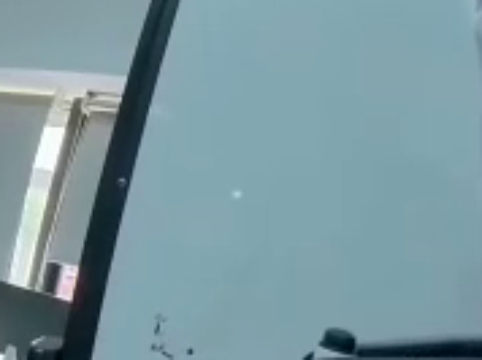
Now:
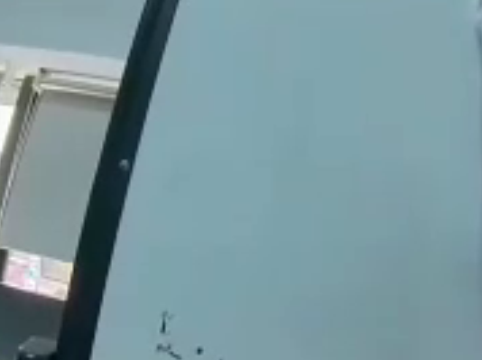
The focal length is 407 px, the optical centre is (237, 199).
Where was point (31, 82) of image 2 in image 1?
[79, 105]
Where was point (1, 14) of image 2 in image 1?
[47, 41]
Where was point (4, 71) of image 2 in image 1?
[54, 95]
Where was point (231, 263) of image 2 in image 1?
[221, 270]
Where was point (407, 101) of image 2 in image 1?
[399, 108]
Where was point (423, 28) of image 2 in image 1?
[417, 34]
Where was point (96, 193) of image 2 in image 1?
[98, 206]
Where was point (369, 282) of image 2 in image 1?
[360, 289]
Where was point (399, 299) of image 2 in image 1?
[393, 305]
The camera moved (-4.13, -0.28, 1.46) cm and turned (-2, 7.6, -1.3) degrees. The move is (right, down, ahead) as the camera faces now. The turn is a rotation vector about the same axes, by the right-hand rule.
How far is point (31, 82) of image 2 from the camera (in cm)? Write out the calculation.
In image 1: (79, 105)
Lens distortion: too large to triangulate
Depth by eye: about 143.6 cm
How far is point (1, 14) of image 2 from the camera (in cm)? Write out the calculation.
In image 1: (47, 41)
Lens distortion: too large to triangulate
Depth by eye: about 126.7 cm
